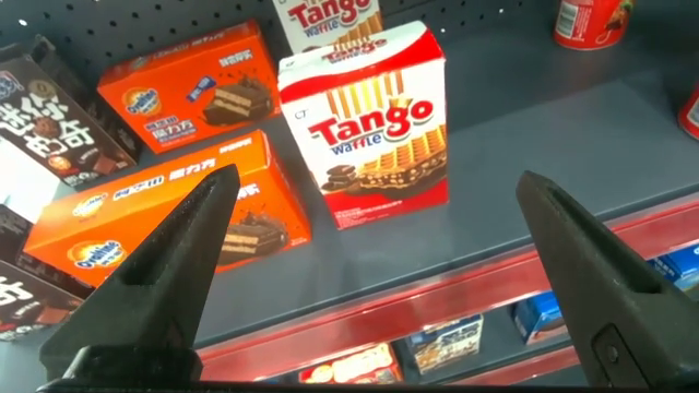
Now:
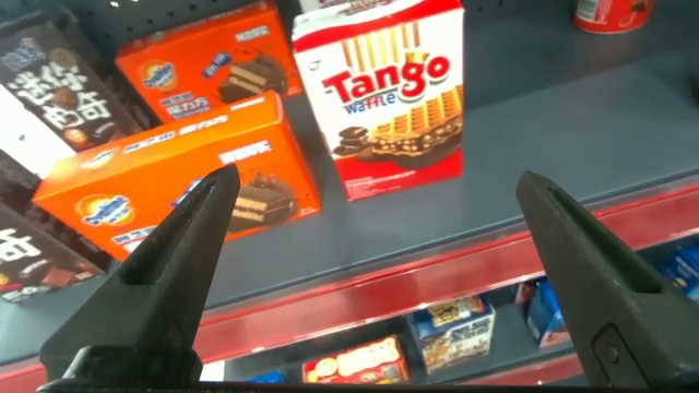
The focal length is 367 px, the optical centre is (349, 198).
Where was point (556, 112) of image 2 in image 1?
[538, 134]
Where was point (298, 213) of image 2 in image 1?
[289, 244]
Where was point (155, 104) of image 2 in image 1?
[140, 128]
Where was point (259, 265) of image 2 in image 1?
[253, 298]
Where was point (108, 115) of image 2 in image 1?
[92, 141]
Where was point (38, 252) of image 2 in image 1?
[30, 295]
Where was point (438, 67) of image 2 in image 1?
[422, 110]
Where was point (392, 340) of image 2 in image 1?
[385, 345]
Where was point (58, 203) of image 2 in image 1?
[49, 251]
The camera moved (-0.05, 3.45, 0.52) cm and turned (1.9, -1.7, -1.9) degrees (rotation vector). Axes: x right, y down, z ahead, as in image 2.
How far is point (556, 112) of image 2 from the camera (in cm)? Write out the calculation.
Same point in image 1: (538, 134)
Lens distortion: small
With the camera's turn undone = (538, 134) rotated by (-1.9, 1.7, 1.9) degrees = (553, 152)
Shift in y = 152 − 112 = 40 px
Pixels from centre = 152 − 198 = -46 px
Depth = (focal length × move down − pixels from centre × move ahead) ÷ shift = (367 × 3.45 − (-46) × 0.52) ÷ 40 = (1266.15 − (-23.92)) ÷ 40 = 1290.07 ÷ 40 = 32.3 cm
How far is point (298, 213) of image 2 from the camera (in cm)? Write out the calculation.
Same point in image 1: (289, 244)
Lens distortion: small
With the camera's turn undone = (289, 244) rotated by (-1.9, 1.7, 1.9) degrees = (298, 254)
Shift in y = 254 − 213 = 41 px
Pixels from centre = 254 − 198 = 56 px
Depth = (focal length × move down − pixels from centre × move ahead) ÷ shift = (367 × 3.45 − 56 × 0.52) ÷ 41 = (1266.15 − 29.12) ÷ 41 = 1237.03 ÷ 41 = 30.2 cm
